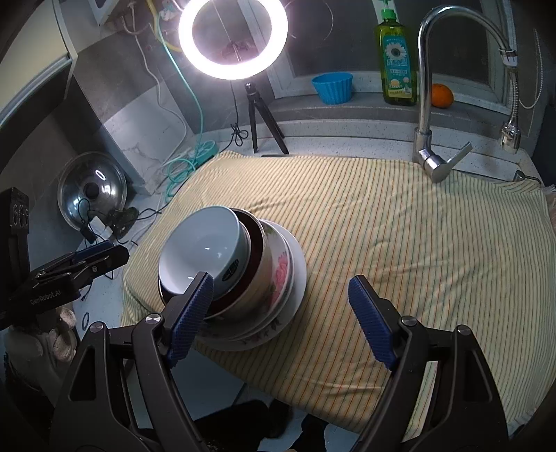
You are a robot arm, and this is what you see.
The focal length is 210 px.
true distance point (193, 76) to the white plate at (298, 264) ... 0.682 metres.
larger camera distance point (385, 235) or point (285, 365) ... Point (385, 235).
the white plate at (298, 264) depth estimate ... 0.265 metres.
